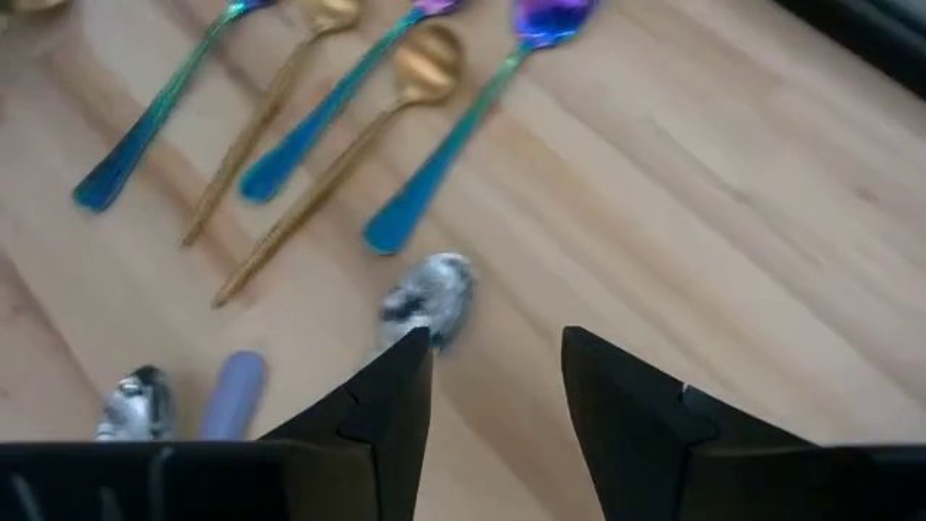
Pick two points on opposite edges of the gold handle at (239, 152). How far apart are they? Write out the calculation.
Physical size ≈ 13.8 cm
Opposite edges: (182, 245), (315, 32)
Apparent size = sqrt((315 - 182)^2 + (245 - 32)^2) = 251 px
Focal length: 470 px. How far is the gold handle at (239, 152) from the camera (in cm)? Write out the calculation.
Depth = focal length * physical size / apparent size = 470 * 13.8 / 251 = 25.8 cm
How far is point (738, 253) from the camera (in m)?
0.219
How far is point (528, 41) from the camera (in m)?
0.252
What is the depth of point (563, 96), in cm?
24.8
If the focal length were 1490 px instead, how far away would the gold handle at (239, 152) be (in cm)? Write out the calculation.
Depth = focal length * physical size / apparent size = 1490 * 13.8 / 251 = 81.9 cm
